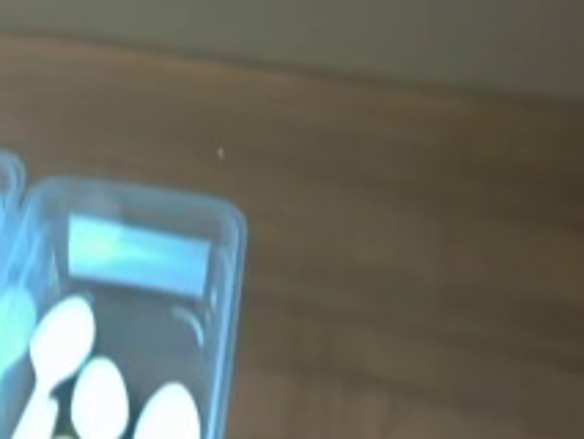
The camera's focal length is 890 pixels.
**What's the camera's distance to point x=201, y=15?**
72.1 centimeters.

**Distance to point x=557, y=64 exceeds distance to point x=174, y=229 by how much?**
20.0 centimeters.

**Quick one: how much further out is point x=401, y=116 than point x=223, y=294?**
22.5 centimeters.

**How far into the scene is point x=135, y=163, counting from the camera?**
67.0 centimeters.

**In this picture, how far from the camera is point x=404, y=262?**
64.7 centimeters.

